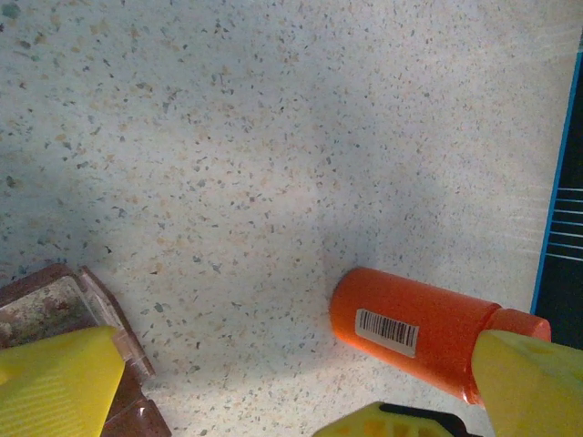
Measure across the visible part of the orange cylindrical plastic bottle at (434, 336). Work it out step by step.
Real size ≈ 4.9 cm
Endpoints: (421, 379), (449, 290)
Size in the image = √((449 − 421)² + (379 − 290)²) = 93 px
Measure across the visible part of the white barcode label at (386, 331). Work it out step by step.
Real size ≈ 1.6 cm
Endpoints: (382, 345), (390, 319)
Size in the image = √((390 − 382)² + (345 − 319)²) = 27 px
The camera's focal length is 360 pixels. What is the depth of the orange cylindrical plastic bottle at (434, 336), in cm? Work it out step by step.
Depth = focal length × real size / size in the image = 360 × 4.9 / 93 = 19.0 cm
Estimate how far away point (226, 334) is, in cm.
18.0
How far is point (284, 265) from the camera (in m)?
0.201
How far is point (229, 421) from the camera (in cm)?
18.8
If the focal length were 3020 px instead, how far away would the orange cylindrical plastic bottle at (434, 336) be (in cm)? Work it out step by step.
Depth = focal length × real size / size in the image = 3020 × 4.9 / 93 = 159.1 cm
